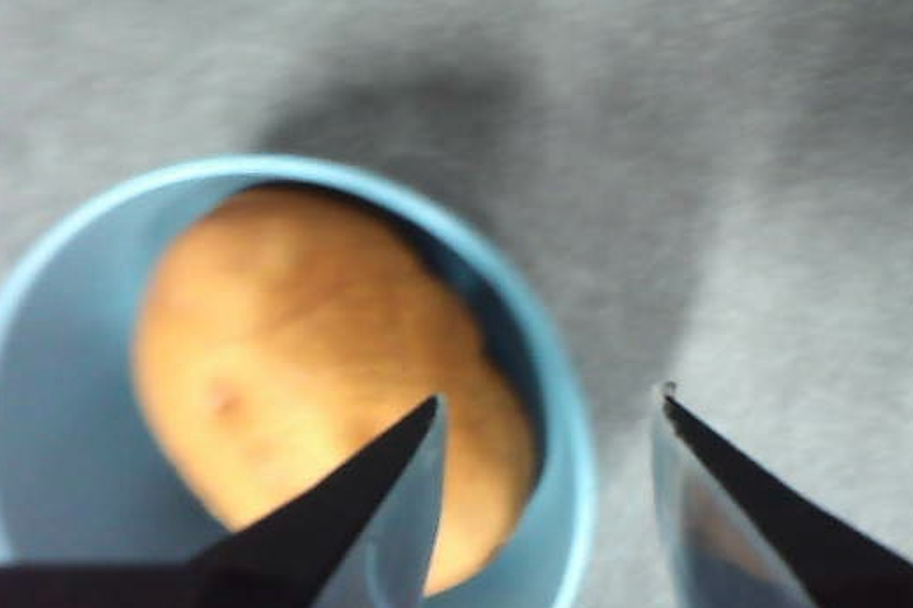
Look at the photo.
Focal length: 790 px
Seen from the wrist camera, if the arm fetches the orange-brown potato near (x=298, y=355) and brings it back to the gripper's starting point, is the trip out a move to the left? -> Yes.
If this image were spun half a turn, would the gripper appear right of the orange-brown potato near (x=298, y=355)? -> No.
